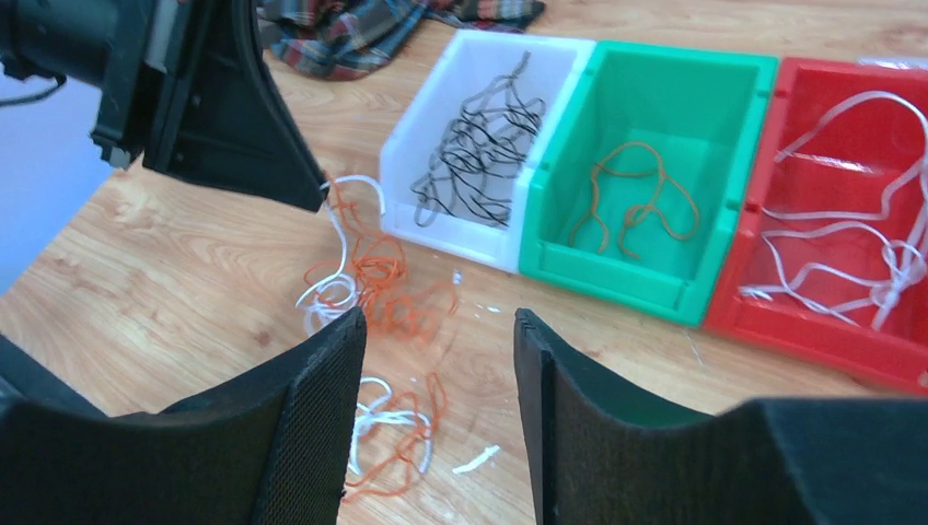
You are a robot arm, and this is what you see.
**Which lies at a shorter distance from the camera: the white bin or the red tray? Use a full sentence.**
Comparing the white bin and the red tray, the smaller distance from the camera belongs to the red tray.

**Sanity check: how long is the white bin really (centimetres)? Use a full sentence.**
Measured end to end, the white bin is approximately 18.4 cm.

